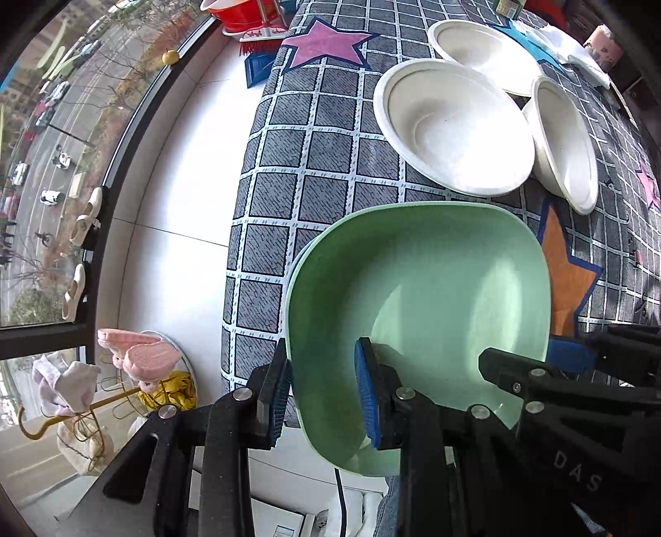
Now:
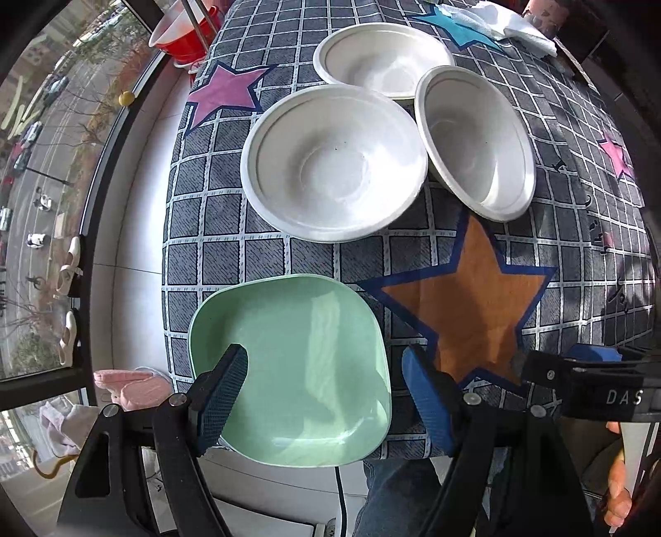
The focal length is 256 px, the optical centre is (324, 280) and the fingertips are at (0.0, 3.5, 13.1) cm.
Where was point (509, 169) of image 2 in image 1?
[578, 175]
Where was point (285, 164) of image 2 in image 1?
[404, 118]
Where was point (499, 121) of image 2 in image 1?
[573, 133]
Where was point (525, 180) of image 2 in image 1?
[590, 186]
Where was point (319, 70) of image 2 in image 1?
[438, 47]
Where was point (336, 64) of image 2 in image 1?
[445, 48]
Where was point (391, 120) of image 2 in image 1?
[502, 107]
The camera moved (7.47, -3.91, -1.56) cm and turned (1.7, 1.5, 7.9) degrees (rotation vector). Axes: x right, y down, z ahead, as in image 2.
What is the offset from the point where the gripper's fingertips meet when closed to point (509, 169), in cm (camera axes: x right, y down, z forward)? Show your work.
Match in image 1: (578, 175)
Lens distortion: too large to triangulate
Estimated depth ≈ 17.0 cm
Right of the camera ≈ 16.7 cm
Down from the camera ≈ -10.0 cm
From the fingertips = (right, down, depth) − fingertips = (16.7, -10.0, 17.0) − (0.0, 3.5, 13.1) = (16.7, -13.5, 3.9) cm
Between the fingers? no
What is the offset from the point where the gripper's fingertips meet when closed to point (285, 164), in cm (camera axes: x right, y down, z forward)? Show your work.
Match in image 1: (404, 118)
Lens distortion: too large to triangulate
Estimated depth ≈ 19.2 cm
Right of the camera ≈ -3.2 cm
Down from the camera ≈ -9.5 cm
From the fingertips = (right, down, depth) − fingertips = (-3.2, -9.5, 19.2) − (0.0, 3.5, 13.1) = (-3.2, -13.0, 6.1) cm
Between the fingers? no
